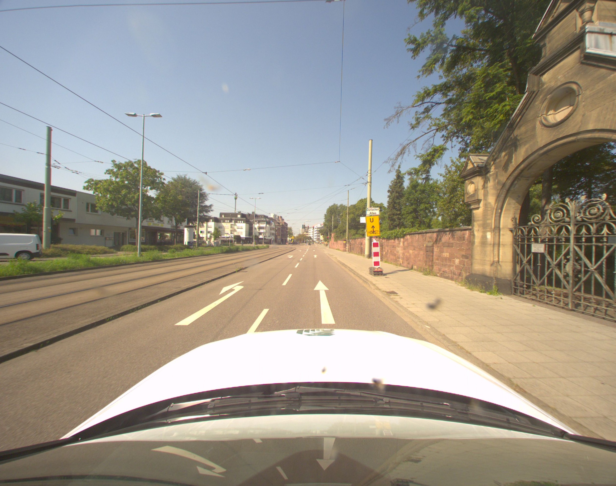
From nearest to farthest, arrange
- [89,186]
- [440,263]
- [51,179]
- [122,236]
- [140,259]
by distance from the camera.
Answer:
[440,263] → [140,259] → [51,179] → [89,186] → [122,236]

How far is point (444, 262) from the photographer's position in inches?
356

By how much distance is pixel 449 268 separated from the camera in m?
8.67

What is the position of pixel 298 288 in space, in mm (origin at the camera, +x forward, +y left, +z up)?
(7534, 439, -1517)

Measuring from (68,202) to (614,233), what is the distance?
4124cm

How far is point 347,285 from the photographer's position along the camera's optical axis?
8.09 metres

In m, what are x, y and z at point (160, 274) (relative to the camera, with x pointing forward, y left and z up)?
(10.68, 7.04, -1.49)

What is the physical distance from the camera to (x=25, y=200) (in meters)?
22.7

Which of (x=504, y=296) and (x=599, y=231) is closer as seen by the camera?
(x=599, y=231)

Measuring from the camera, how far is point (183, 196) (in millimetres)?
38170

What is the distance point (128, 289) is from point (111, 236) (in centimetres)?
3663

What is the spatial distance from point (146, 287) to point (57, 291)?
7.18ft

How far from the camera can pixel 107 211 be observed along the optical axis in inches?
1156

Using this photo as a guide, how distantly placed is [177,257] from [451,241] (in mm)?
19156

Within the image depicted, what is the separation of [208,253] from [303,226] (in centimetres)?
3827

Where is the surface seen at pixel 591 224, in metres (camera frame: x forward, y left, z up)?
(4.47, -5.42, 0.32)

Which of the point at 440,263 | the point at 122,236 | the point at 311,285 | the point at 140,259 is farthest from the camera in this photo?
the point at 122,236

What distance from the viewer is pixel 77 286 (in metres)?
7.41

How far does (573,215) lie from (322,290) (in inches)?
237

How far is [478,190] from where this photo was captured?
694cm

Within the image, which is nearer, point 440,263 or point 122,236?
point 440,263

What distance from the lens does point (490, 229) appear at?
6613 millimetres

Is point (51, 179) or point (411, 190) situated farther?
point (411, 190)
